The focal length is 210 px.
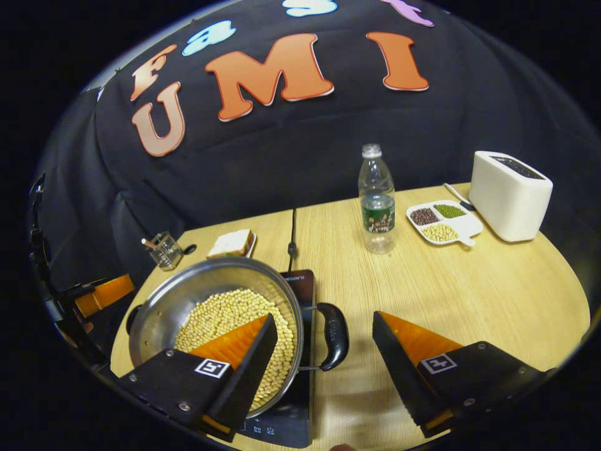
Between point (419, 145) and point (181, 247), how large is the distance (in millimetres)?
857

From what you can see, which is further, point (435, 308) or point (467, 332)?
point (435, 308)

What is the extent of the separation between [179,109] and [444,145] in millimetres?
872

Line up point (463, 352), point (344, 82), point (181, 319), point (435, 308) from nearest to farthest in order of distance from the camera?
point (463, 352) < point (435, 308) < point (181, 319) < point (344, 82)

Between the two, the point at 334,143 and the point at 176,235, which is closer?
the point at 334,143

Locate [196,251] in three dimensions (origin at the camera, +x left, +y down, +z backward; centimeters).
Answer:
(30.9, 8.4, -52.9)

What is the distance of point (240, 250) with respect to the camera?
41.0 centimetres

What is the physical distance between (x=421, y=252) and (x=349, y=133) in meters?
0.419

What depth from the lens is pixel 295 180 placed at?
61.0cm

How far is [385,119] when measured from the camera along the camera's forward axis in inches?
18.70

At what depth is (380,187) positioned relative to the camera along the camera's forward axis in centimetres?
27.8

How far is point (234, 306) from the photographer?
248mm

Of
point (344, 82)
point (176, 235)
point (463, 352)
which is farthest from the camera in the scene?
point (176, 235)

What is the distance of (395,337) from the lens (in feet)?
0.310

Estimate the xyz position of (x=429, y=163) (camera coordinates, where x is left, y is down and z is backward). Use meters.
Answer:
(-0.421, -0.239, -0.536)

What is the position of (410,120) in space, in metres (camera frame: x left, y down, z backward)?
(-0.324, -0.368, -0.461)

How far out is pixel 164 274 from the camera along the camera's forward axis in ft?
1.511

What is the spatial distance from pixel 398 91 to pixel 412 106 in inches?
2.77

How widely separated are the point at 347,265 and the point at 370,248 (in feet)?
0.190

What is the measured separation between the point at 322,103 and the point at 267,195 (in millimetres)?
372

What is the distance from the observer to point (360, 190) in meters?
0.302

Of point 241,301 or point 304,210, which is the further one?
point 304,210

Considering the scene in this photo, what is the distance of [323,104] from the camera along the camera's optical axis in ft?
1.504
